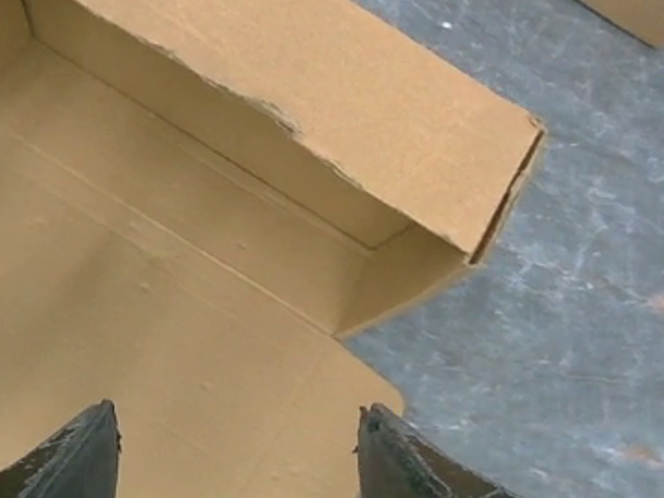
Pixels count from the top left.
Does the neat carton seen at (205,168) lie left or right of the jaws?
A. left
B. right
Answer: A. left
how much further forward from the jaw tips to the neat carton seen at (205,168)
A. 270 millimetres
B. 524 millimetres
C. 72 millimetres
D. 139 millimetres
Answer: A. 270 millimetres
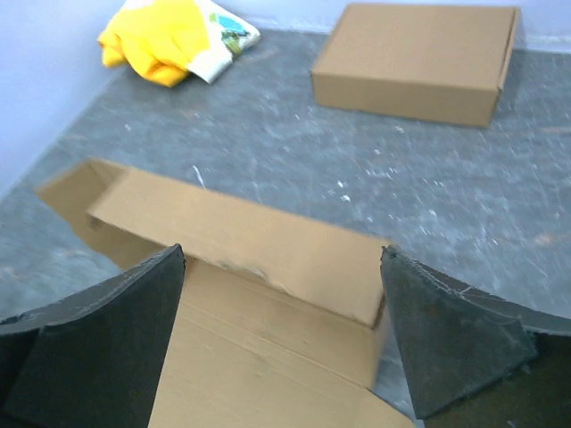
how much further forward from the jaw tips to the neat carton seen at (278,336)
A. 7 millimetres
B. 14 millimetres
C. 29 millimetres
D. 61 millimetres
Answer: D. 61 millimetres
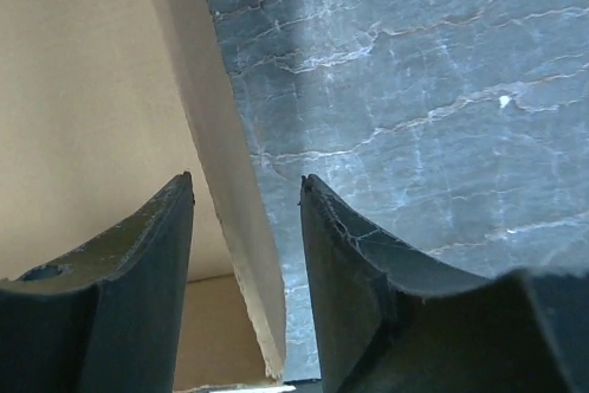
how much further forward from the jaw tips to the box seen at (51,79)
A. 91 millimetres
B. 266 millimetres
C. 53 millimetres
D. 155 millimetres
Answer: C. 53 millimetres
